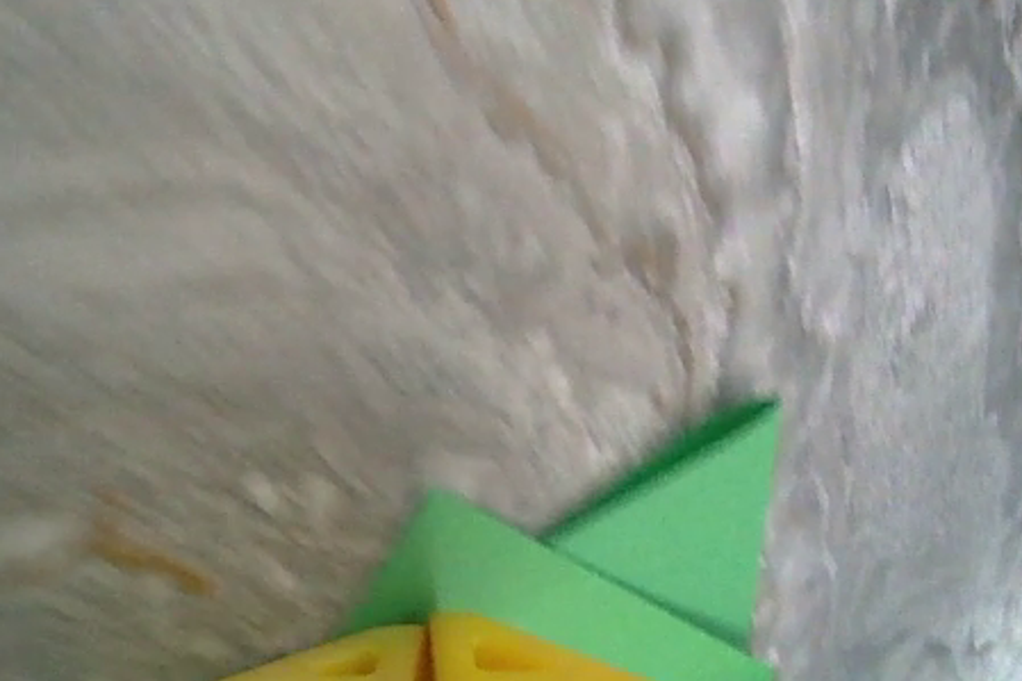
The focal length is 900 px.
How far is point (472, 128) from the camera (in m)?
0.076
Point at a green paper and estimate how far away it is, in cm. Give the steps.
Pixel: (677, 531)
Edge pixels: (644, 595), (746, 407)
Size in the image = sqrt((746 - 644)**2 + (595 - 407)**2) = 214 px
True size ~ 2.9 cm
Distance = focal length * true size / size in the image = 900 * 2.9 / 214 = 12.2 cm
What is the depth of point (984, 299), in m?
0.172
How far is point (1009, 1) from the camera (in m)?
0.136
